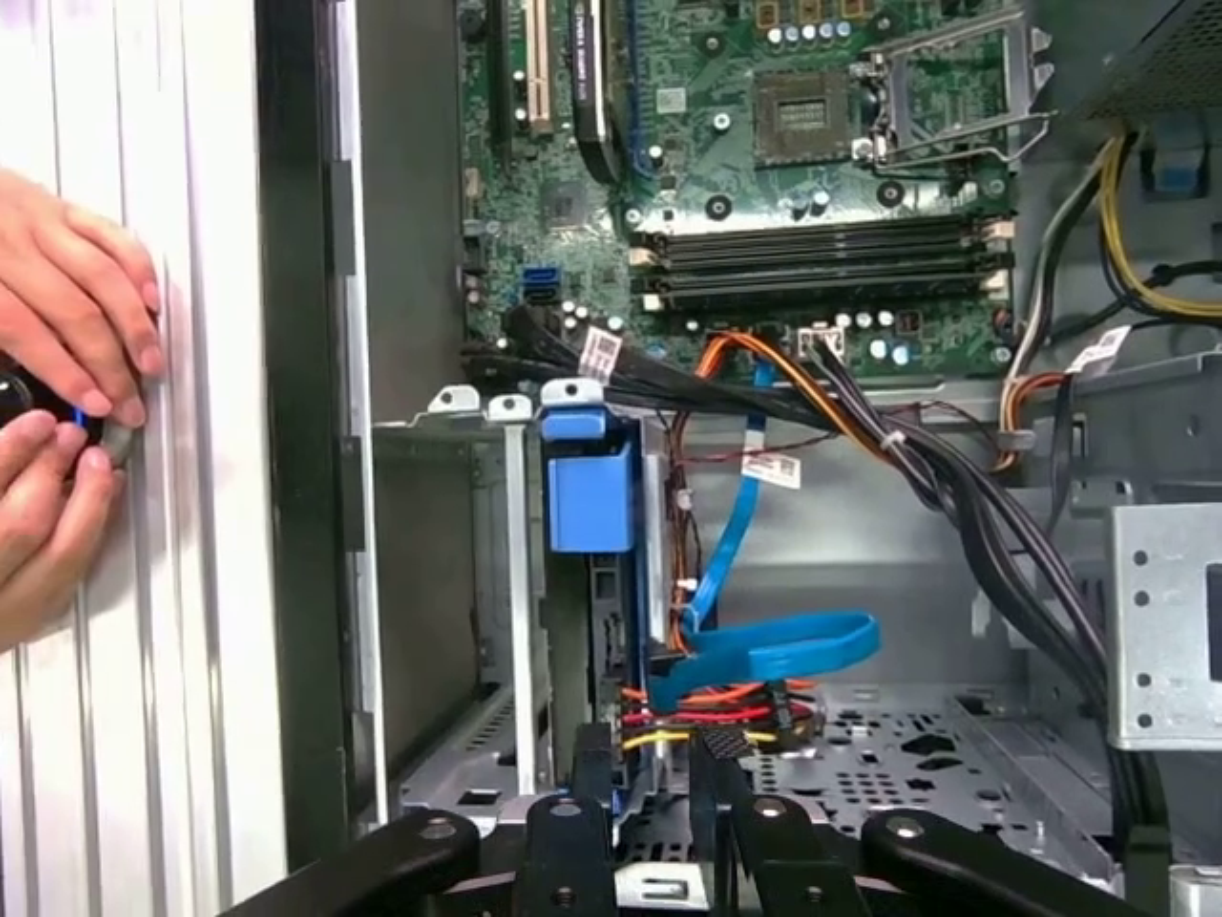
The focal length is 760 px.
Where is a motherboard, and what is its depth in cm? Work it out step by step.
Pixel: (787, 170)
Opposite edges: (464, 191), (1011, 191)
Apparent span = 1011 - 464 = 547 px
Physical span ≈ 24.4 cm
Distance = focal length · physical span / apparent span = 760 · 24.4 / 547 = 33.9 cm
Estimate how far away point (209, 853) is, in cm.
40.2
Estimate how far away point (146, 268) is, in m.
0.40
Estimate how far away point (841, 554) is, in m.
0.35
